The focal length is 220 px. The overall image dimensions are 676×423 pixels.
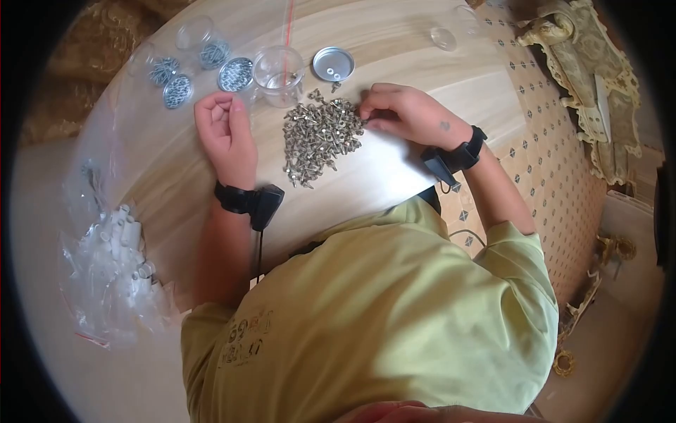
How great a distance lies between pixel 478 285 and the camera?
169 millimetres

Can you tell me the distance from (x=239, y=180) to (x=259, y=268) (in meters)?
0.154

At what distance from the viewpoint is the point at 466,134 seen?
0.243 metres

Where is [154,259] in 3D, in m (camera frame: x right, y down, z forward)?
(-0.395, 0.091, 0.328)

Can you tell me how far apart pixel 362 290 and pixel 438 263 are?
0.081 meters

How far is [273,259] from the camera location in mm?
369

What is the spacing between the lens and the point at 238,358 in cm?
17.1

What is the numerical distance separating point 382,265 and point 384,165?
186 millimetres

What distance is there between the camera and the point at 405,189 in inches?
14.06

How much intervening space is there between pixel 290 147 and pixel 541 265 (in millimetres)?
419

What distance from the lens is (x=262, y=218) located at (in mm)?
311

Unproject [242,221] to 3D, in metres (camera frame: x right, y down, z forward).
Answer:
(-0.144, 0.007, 0.300)

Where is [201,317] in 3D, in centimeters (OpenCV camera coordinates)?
(-21.8, 15.9, 26.2)

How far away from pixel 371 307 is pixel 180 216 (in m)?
0.361

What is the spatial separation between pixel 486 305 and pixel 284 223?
0.306 m

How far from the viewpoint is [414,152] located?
0.341m

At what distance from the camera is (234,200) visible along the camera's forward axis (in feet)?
0.910

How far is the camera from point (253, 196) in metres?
0.293
